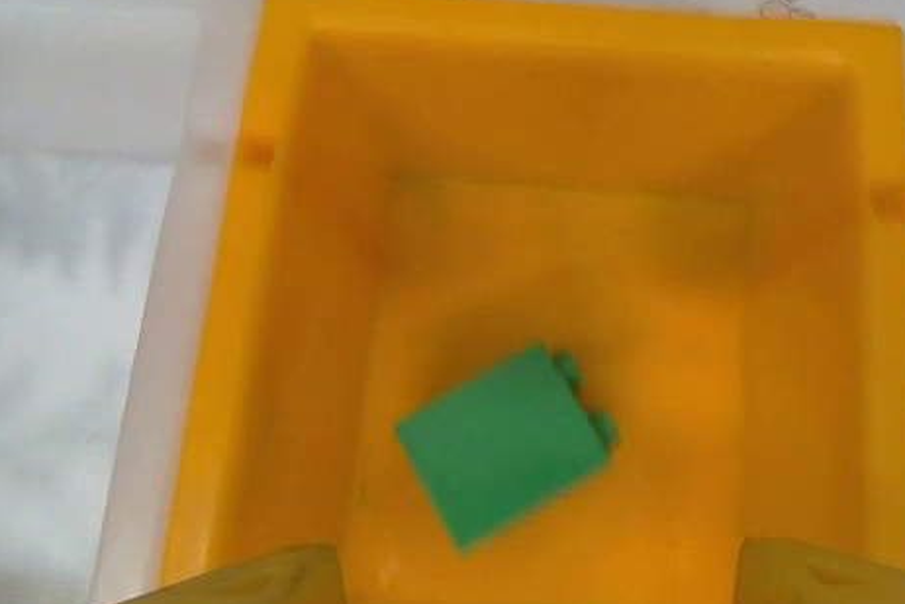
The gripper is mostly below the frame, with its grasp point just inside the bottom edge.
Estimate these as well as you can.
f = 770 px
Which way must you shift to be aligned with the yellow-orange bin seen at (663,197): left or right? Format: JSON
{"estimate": "right"}
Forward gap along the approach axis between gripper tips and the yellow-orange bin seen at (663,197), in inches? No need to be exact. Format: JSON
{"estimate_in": 5}
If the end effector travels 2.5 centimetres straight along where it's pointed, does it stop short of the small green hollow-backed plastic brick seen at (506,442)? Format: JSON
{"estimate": true}
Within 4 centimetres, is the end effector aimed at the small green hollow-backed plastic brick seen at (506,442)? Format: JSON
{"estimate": true}
